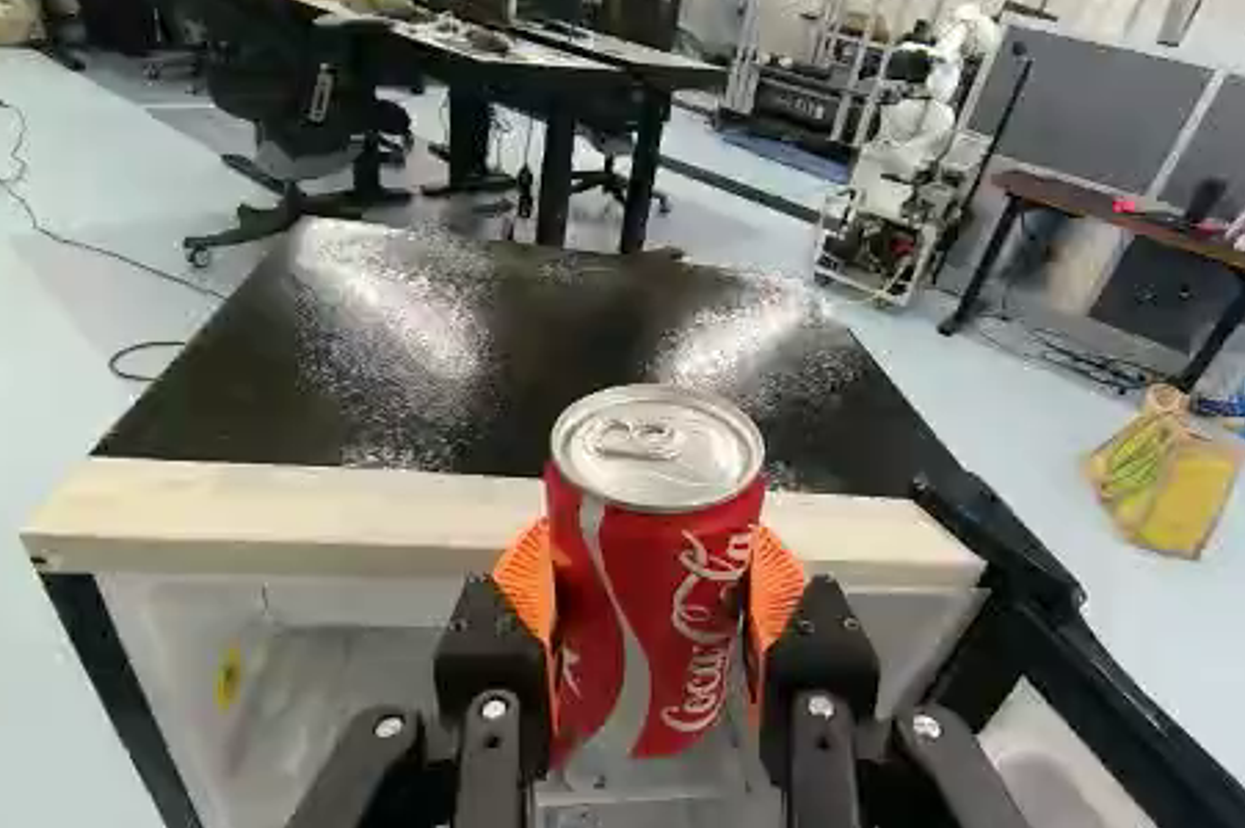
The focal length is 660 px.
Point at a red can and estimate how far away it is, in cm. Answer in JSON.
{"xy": [652, 586], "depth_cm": 17.9}
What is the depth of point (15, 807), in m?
0.808
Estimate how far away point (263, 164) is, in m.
2.076
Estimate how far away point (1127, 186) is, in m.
2.831
